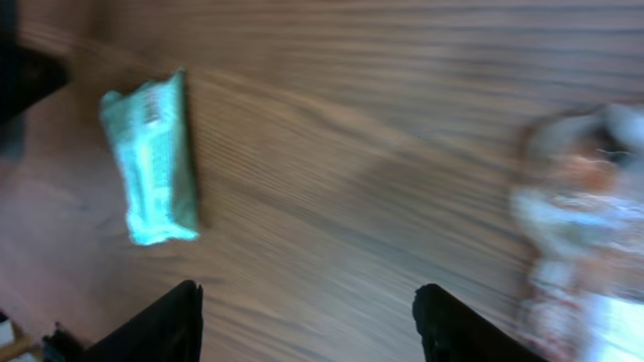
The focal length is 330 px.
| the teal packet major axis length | 12.1 cm |
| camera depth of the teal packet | 24.2 cm |
